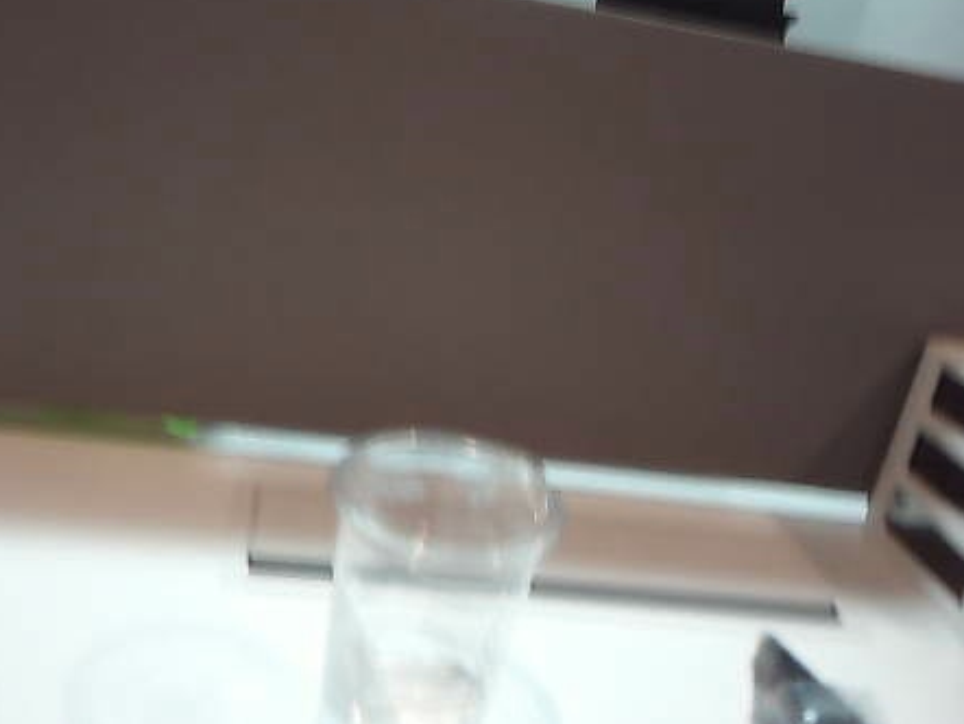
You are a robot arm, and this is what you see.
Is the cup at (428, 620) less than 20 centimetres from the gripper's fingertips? no
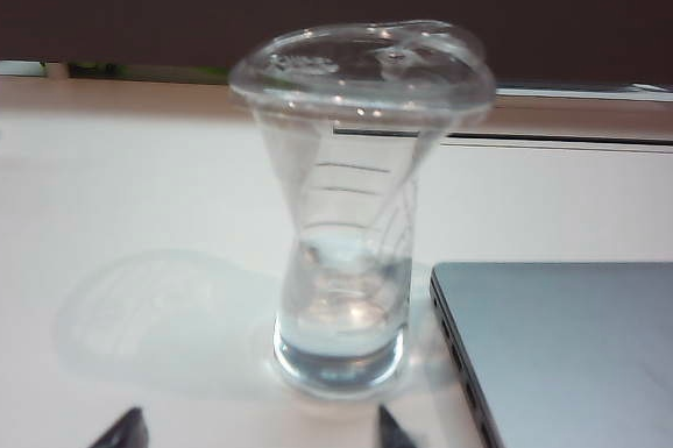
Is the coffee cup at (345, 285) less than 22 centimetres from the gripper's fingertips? yes
